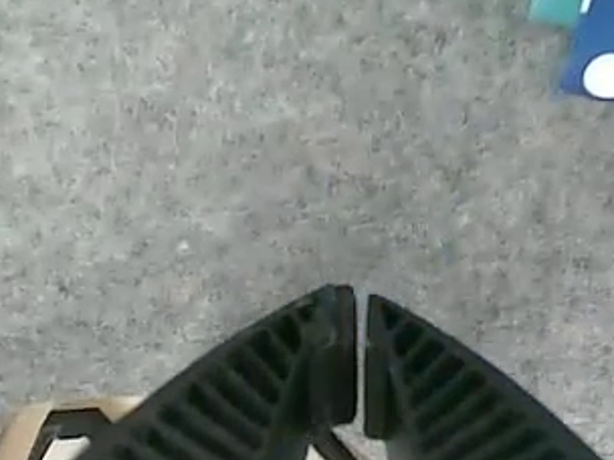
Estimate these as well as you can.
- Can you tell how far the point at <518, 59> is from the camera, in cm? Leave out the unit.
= 21.0
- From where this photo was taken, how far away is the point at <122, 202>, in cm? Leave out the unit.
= 23.3
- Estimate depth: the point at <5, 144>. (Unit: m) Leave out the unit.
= 0.229
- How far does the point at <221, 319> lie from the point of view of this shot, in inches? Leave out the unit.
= 9.6
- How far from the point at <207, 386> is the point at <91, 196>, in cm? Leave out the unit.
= 13.1
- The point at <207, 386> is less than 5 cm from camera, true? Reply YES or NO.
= NO.
